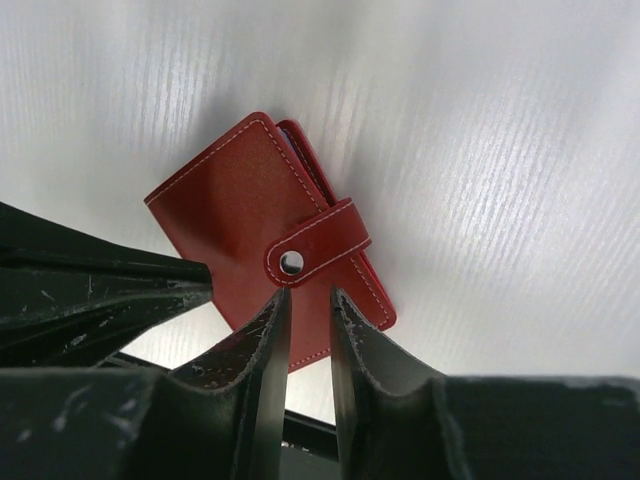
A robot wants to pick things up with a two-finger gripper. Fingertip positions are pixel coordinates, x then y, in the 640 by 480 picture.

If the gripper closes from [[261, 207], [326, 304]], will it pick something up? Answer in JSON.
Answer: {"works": true}

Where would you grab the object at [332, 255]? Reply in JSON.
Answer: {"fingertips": [[258, 191], [344, 311]]}

